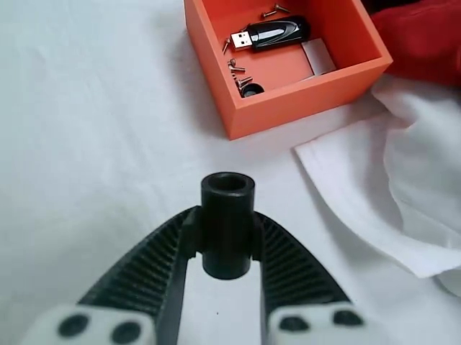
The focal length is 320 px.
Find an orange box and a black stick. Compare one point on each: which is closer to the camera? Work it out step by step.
Orange box: pixel (302, 93), depth: about 19.6 cm
Black stick: pixel (270, 32), depth: about 24.2 cm
Depths: 19.6 < 24.2
Closer: orange box
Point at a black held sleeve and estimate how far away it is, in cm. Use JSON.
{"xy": [227, 215], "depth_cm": 12.5}
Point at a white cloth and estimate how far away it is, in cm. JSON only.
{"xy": [404, 194], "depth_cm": 20.5}
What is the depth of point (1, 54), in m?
0.234
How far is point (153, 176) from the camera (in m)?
0.218
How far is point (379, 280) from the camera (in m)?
0.212
